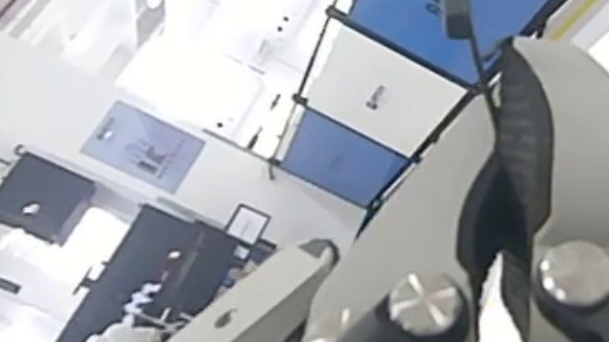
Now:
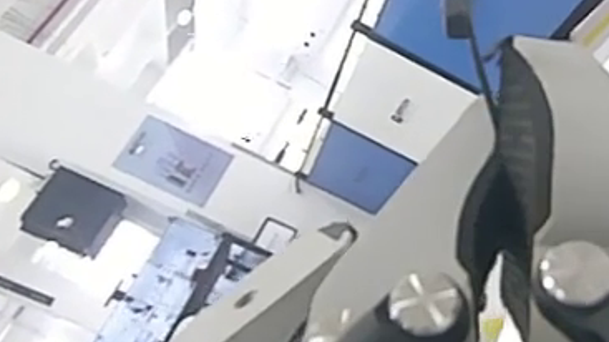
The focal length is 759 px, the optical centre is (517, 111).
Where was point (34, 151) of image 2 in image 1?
out of view
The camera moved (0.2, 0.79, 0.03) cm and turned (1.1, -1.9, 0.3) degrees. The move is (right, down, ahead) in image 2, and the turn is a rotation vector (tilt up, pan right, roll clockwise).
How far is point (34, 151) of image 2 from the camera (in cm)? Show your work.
In image 1: out of view, so can't triangulate
Depth ≈ 474.1 cm
